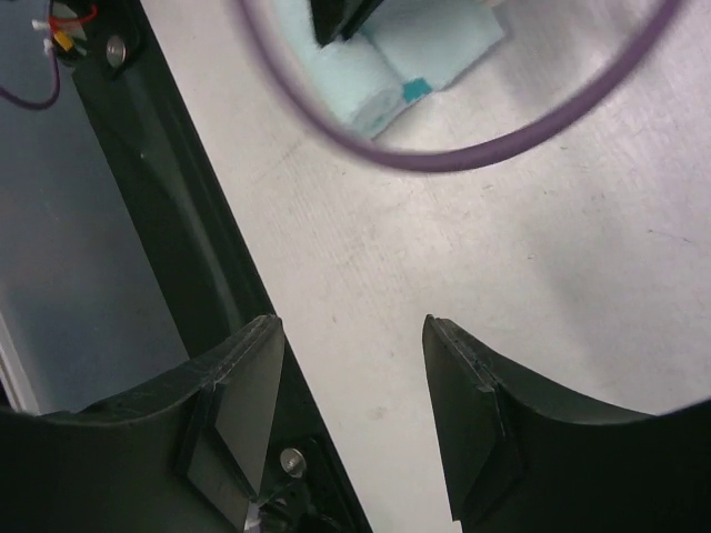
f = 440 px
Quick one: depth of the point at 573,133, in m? About 0.269m from the camera.
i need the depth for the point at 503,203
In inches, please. It's about 11.6in away.
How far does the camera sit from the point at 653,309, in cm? Its depth is about 26.3cm.
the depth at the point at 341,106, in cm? The point at 341,106 sits about 28.5cm away.
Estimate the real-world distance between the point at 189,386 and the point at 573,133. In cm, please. That's roughly 27.2cm.
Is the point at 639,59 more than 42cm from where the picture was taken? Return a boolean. false
